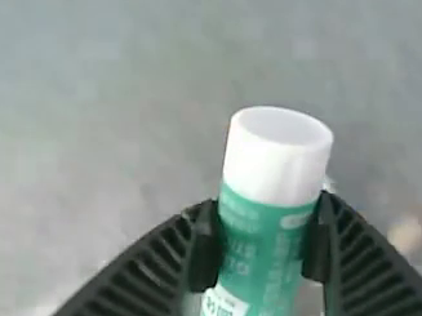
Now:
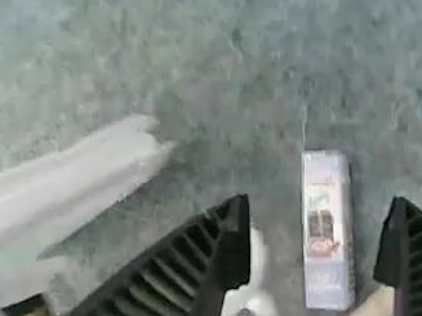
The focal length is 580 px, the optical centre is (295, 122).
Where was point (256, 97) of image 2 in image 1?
hidden
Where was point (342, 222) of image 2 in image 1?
hidden
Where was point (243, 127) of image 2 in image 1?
hidden
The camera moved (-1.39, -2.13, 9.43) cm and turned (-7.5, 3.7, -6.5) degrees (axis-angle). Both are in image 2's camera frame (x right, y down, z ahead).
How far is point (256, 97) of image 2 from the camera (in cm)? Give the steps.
Same point in image 1: hidden, so can't triangulate
Estimated depth ≈ 26.8 cm
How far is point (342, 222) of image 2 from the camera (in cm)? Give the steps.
Same point in image 1: hidden, so can't triangulate
Estimated depth ≈ 22.6 cm
